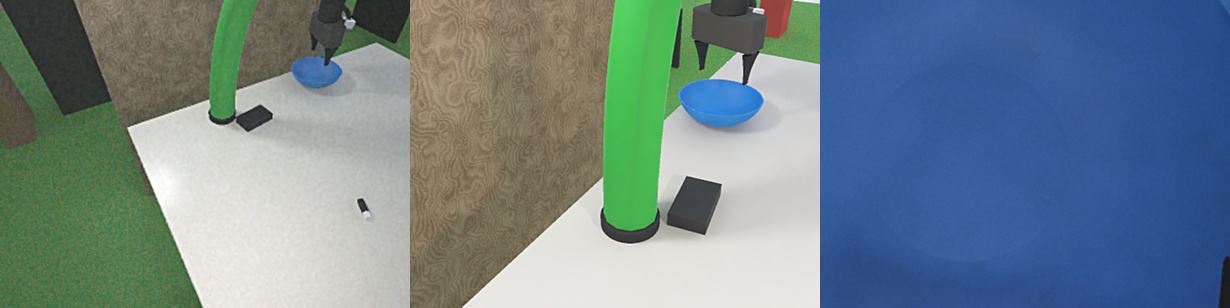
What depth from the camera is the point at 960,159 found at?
0.638 feet

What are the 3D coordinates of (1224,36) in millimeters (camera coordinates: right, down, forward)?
(50, -29, 150)

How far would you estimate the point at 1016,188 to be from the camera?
199mm

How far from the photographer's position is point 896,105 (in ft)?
0.618

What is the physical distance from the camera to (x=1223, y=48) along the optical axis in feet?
0.504

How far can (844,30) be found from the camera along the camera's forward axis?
173 mm

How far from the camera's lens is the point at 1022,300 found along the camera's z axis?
20.5 centimetres

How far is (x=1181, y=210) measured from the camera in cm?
18.5

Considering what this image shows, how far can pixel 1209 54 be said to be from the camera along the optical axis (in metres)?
0.159

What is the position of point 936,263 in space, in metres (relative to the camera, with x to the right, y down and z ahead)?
(-0.031, 0.038, 0.203)

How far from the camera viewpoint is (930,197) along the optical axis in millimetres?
197
